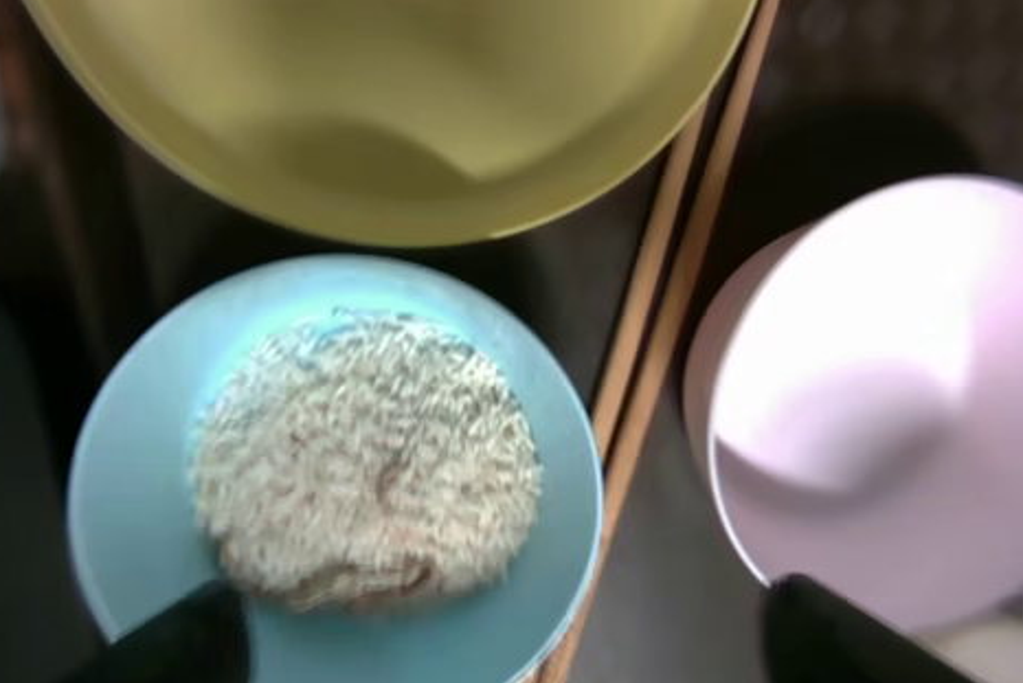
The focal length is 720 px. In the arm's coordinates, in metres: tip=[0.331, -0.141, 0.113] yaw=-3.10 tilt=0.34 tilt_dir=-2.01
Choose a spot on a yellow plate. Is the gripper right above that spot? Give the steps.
Yellow plate: pixel (396, 104)
Spot straight below the gripper: (436, 428)
Offset right in the picture ≈ -0.009 m
Offset up in the picture ≈ 0.086 m
Picture right, in the arm's axes = (cos(yaw), sin(yaw)) = (cos(-3.10), sin(-3.10)) = (-0.999, -0.042)
Picture up, in the arm's axes = (-sin(yaw), cos(yaw)) = (0.042, -0.999)
Move = offset right × picture right + offset up × picture up = -0.009 × (-0.999, -0.042) + 0.086 × (0.042, -0.999) = (0.013, -0.086) m
New position = tip + move = (0.331, -0.141) + (0.013, -0.086) = (0.344, -0.227) m
Distance to move = √(0.013² + (-0.086)²) = 0.087 m
Lined up (within 0.02 m)? 0.087 ≥ 0.02, so no
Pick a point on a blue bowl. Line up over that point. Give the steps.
Blue bowl: pixel (367, 681)
Spot straight below the gripper: (436, 428)
Offset right in the picture ≈ -0.020 m
Offset up in the picture ≈ -0.066 m
Picture right, in the arm's axes = (cos(yaw), sin(yaw)) = (cos(-3.10), sin(-3.10)) = (-0.999, -0.042)
Picture up, in the arm's axes = (-sin(yaw), cos(yaw)) = (0.042, -0.999)
Move = offset right × picture right + offset up × picture up = -0.020 × (-0.999, -0.042) + (-0.066) × (0.042, -0.999) = (0.017, 0.067) m
New position = tip + move = (0.331, -0.141) + (0.017, 0.067) = (0.348, -0.074) m
Distance to move = √(0.017² + 0.067²) = 0.069 m
Lined up before the move (within 0.02 m)? 0.069 ≥ 0.02, so no
